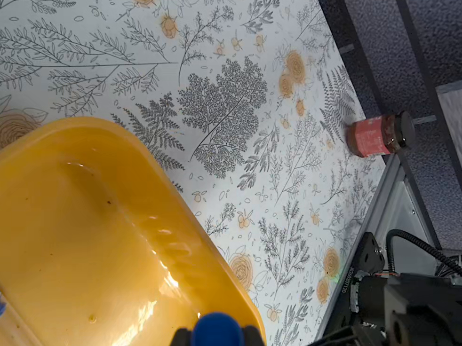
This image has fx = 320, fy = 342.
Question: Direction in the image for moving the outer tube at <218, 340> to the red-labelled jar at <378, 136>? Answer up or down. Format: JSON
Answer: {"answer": "up"}

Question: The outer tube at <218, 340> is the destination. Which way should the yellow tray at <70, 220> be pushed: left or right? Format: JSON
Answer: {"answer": "right"}

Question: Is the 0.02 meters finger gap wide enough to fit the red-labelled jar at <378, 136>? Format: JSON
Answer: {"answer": false}

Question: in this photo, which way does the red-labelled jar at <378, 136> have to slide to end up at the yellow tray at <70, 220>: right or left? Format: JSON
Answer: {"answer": "left"}

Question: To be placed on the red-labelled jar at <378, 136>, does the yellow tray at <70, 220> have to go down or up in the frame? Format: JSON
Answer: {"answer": "up"}

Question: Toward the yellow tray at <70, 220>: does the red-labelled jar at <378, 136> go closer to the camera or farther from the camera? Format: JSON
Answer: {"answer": "closer"}

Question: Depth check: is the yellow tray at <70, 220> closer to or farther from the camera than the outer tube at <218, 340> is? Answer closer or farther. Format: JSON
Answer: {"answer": "farther"}

